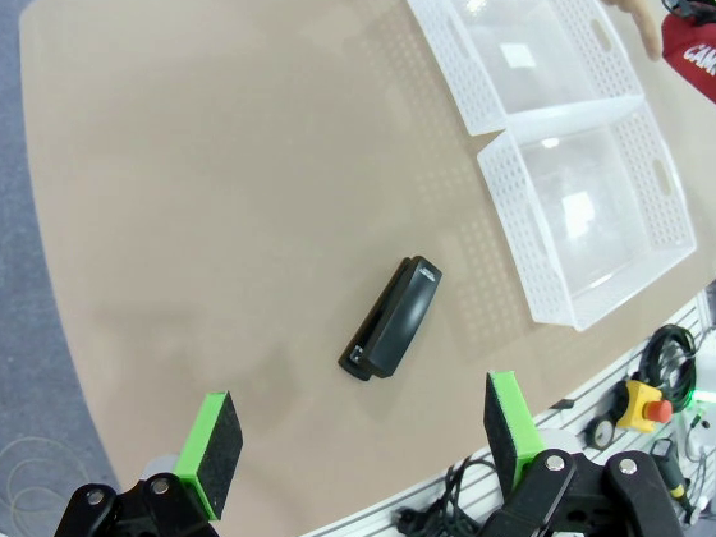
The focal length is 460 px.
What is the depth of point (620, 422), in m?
0.613
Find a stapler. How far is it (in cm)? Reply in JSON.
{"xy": [391, 320], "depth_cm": 37.7}
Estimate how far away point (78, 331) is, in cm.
35.5
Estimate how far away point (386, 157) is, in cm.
44.7
